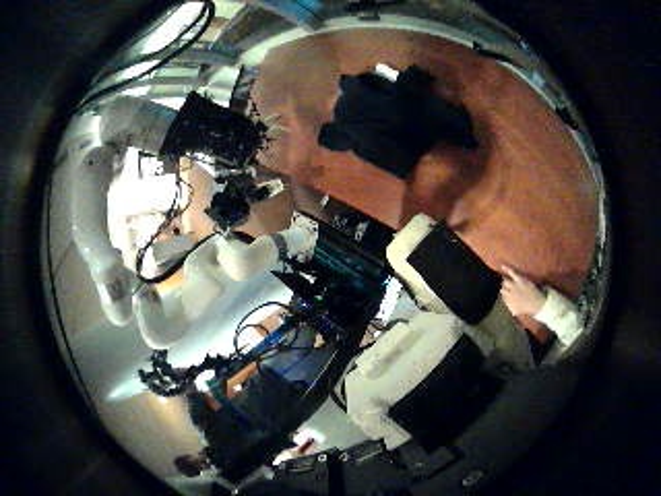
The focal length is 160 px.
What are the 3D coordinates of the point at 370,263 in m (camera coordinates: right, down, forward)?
(0.147, 0.063, 0.491)

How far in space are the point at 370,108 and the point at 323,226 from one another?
15.32 inches

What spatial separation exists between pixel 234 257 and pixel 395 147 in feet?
1.559

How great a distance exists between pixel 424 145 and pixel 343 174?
8.48 inches

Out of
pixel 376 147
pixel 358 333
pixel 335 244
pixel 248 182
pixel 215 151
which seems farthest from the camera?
pixel 335 244

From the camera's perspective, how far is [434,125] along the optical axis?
0.751ft

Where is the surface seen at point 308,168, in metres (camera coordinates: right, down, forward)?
(-0.052, -0.237, 0.460)

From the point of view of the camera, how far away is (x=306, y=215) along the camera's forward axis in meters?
0.584

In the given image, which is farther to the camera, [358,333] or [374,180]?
[358,333]

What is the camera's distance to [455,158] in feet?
0.798

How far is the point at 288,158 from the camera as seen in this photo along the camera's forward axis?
493mm

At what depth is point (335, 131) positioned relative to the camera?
1.171 feet

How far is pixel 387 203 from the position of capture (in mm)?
364

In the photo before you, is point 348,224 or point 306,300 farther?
point 348,224

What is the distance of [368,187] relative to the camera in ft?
1.239

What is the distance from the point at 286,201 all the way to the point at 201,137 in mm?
1470

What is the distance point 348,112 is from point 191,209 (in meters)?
6.235

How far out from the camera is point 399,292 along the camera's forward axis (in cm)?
44.6

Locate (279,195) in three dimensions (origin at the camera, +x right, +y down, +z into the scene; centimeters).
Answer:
(-48.3, -52.0, 158.9)

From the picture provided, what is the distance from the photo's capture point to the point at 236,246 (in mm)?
396

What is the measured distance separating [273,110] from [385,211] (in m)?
0.567

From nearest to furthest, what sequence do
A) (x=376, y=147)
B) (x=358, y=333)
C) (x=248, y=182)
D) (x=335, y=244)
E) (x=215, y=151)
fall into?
(x=215, y=151) < (x=248, y=182) < (x=376, y=147) < (x=358, y=333) < (x=335, y=244)

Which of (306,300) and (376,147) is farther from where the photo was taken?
(306,300)
